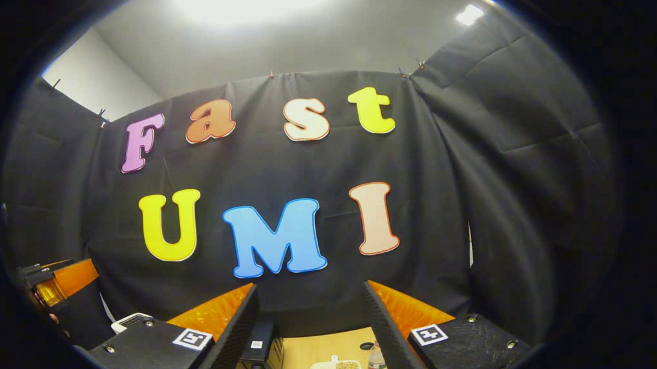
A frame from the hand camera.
Query: Now determine: the point at [323, 230] or the point at [389, 106], which is farther from the camera?
A. the point at [389, 106]
B. the point at [323, 230]
Result: A
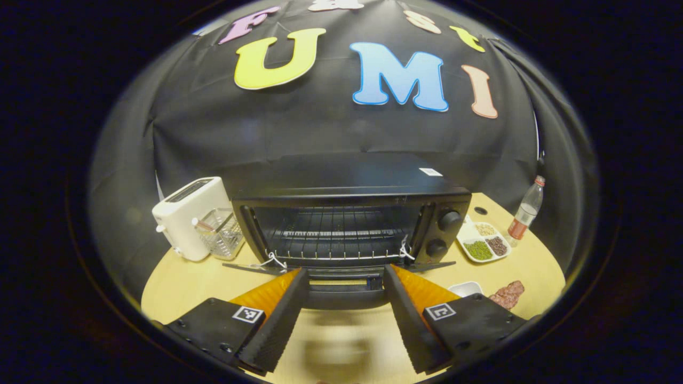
Query: Now determine: the small white tray at [465, 289] or the door handle at [344, 296], which is farther from the camera?
A. the door handle
B. the small white tray
Result: B
